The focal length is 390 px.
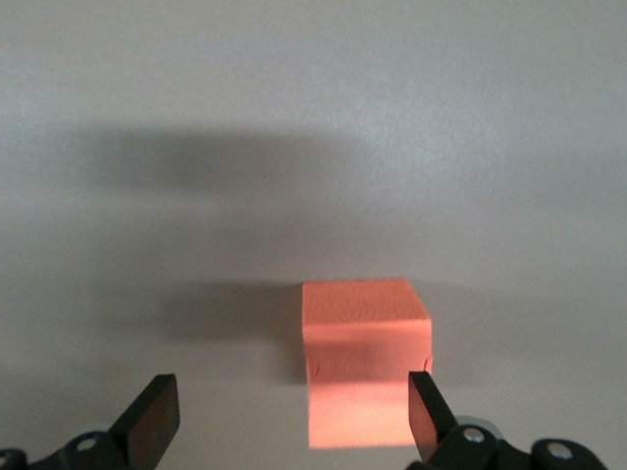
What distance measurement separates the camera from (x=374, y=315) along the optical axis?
0.593ft

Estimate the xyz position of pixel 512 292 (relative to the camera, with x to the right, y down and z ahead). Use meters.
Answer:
(0.117, 0.034, 0.227)

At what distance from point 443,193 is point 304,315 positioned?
0.102 meters

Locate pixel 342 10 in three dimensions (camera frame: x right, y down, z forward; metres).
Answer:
(0.015, -0.112, 0.196)

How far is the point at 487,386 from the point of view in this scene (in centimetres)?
24.0

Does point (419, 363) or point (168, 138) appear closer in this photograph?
point (419, 363)

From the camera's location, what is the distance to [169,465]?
0.836ft

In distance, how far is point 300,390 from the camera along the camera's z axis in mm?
242

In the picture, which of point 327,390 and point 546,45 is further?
point 546,45

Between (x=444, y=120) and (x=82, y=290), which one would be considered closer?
(x=444, y=120)

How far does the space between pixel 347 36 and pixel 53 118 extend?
6.29 inches

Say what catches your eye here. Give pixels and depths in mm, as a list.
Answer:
- orange block (364,348): 174 mm

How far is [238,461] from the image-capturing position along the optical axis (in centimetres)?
25.4

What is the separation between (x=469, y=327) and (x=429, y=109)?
12.8 centimetres

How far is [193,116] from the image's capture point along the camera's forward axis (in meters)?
0.208

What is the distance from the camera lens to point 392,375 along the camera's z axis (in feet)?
0.577

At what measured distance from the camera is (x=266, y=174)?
0.214 meters

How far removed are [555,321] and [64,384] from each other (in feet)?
0.992
